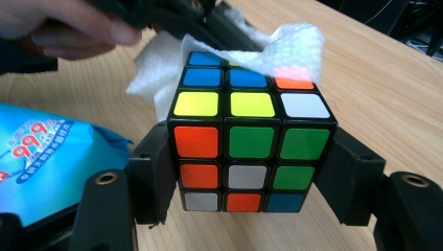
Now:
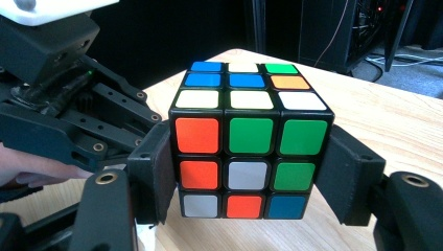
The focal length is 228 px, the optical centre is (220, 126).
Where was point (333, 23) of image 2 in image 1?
out of view
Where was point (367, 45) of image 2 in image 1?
[415, 26]
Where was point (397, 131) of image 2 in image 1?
out of view
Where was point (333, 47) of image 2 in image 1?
[378, 20]
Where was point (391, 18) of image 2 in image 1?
out of view
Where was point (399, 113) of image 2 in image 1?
out of view
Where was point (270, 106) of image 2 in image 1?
moved
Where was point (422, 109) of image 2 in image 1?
out of view
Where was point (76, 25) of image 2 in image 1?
out of view
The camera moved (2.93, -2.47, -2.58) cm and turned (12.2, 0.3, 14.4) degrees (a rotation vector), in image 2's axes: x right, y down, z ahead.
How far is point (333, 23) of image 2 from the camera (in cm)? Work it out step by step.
Same point in image 1: out of view, so can't triangulate
Estimated depth ≈ 133.6 cm
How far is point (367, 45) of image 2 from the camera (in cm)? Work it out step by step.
Same point in image 1: (415, 26)
Lens distortion: small
Corrected for the turn = (415, 26) rotated by (-12.2, -0.3, -14.4) degrees = (374, 39)
Parallax in x = 374 − 367 = 7 px, too small to triangulate
Estimated depth ≈ 162.7 cm
